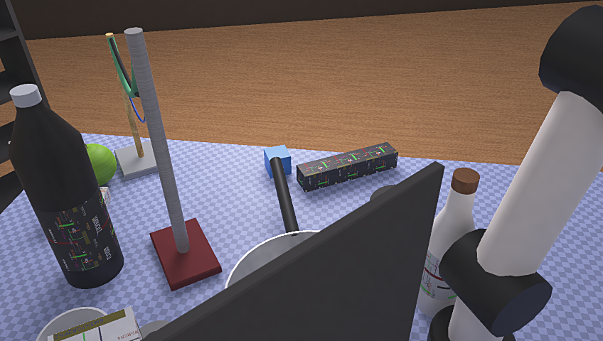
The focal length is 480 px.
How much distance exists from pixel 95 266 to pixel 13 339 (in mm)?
138

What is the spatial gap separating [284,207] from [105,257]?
0.280 meters

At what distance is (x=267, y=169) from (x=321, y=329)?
0.659m

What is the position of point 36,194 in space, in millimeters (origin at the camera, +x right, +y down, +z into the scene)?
(-337, 30, 610)

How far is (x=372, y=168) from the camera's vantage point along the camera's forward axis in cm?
92.8

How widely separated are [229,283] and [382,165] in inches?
15.92

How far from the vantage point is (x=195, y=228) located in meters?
0.800

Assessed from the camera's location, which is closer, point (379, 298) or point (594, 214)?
point (379, 298)

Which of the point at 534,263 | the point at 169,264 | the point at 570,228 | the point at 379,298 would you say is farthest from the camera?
the point at 570,228

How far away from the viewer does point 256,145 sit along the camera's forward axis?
2262 millimetres

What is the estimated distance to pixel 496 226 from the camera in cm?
49.7

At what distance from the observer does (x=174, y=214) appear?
706mm

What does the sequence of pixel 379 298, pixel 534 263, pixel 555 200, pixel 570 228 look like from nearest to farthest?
pixel 379 298 < pixel 555 200 < pixel 534 263 < pixel 570 228

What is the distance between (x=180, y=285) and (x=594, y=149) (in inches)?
22.02

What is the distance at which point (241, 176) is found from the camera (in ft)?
3.072

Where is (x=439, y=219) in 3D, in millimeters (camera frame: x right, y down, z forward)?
(171, 61, 595)

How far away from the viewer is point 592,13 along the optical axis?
1.343 feet

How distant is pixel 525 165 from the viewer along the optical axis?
18.42 inches

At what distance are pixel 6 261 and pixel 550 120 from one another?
798mm

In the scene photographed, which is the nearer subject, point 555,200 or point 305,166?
point 555,200

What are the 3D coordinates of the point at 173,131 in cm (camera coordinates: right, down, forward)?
(-63.4, -19.2, 236.8)

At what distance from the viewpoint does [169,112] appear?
251.9 centimetres

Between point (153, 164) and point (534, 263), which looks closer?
point (534, 263)
